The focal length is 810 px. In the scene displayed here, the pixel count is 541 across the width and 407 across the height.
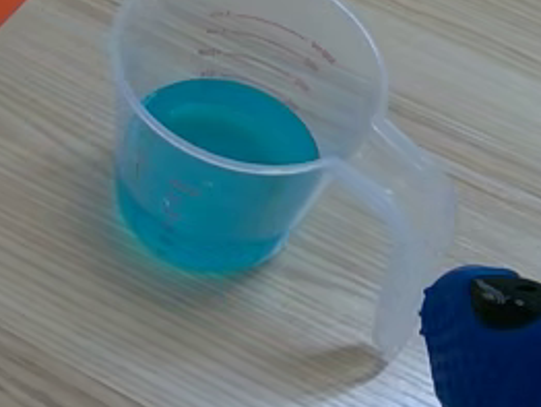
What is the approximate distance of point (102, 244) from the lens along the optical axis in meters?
0.318

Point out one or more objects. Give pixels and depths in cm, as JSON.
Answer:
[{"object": "blue cup", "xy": [250, 116], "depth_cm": 33.7}]

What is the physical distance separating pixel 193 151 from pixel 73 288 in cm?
9.1

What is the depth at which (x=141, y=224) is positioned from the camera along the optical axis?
30.5 centimetres

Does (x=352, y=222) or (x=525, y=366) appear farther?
(x=352, y=222)

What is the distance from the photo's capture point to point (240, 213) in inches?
10.73

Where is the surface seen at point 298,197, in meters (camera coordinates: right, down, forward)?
(0.008, -0.002, 0.270)

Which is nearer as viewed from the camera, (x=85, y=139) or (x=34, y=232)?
(x=34, y=232)

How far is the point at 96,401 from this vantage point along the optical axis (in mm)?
281

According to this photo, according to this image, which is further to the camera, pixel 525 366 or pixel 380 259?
pixel 380 259

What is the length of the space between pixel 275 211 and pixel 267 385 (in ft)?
0.228

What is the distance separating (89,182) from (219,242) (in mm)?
75

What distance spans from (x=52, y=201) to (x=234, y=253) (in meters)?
0.081

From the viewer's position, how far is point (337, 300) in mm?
328

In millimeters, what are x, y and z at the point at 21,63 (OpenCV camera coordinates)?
(-113, -64, 363)

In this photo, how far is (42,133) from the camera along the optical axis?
34.3 centimetres

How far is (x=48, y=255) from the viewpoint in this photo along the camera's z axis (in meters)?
0.311

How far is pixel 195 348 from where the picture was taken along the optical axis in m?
0.302
